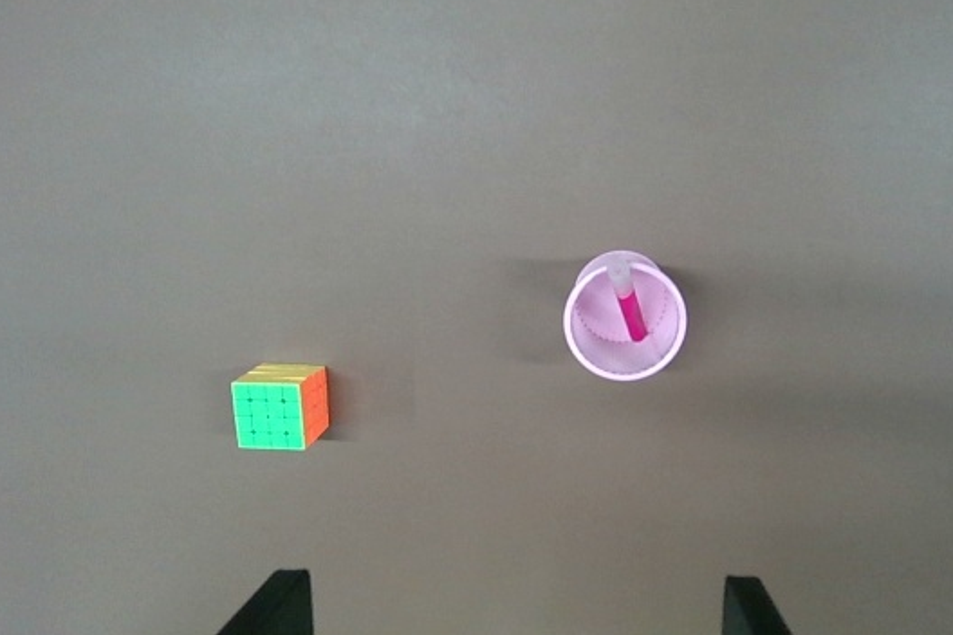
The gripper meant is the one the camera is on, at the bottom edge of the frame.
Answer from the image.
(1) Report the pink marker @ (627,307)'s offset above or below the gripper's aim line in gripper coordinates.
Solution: Up: 6.5 cm.
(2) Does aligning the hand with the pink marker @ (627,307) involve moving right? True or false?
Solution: True.
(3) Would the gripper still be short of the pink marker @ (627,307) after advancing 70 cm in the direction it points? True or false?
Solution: False.
